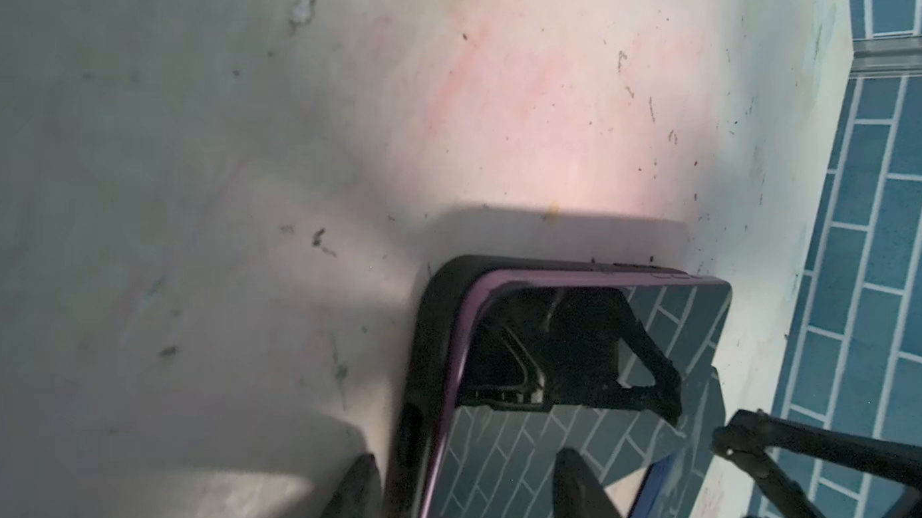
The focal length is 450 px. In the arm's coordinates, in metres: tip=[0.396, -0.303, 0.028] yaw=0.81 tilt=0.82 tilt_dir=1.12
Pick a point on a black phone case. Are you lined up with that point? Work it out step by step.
Black phone case: at (430, 364)
Where the gripper would land, going straight down: (455, 468)
Offset right in the image ≈ -0.002 m
Offset up in the image ≈ 0.021 m
Image right, in the arm's axes = (cos(yaw), sin(yaw)) = (cos(0.81), sin(0.81)) = (0.689, 0.724)
Image up, in the arm's axes = (-sin(yaw), cos(yaw)) = (-0.724, 0.689)
Move = offset right × image right + offset up × image up = -0.002 × (0.689, 0.724) + 0.021 × (-0.724, 0.689) = (-0.017, 0.013) m
Goal = tip + move = (0.396, -0.303) + (-0.017, 0.013) = (0.379, -0.290) m
Distance to move = √((-0.017)² + 0.013²) = 0.021 m
Lined up (within 0.02 m)? 0.021 ≥ 0.02, so no
